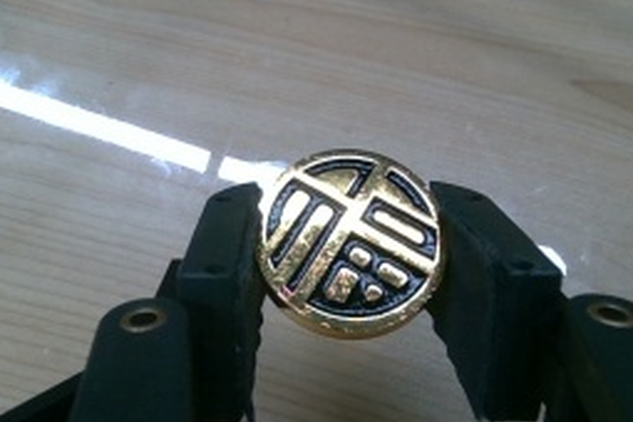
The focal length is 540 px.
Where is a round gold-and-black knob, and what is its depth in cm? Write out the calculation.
Position in the image: (348, 244)
Edge pixels: (264, 232), (446, 258)
Span in pixels = √((446 - 264)² + (258 - 232)²) = 184 px
Physical span ≈ 2.9 cm
Distance from the camera = focal length × physical span / span in pixels = 540 × 2.9 / 184 = 8.5 cm
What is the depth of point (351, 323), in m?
0.08
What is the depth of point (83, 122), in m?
0.17
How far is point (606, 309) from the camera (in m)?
0.07
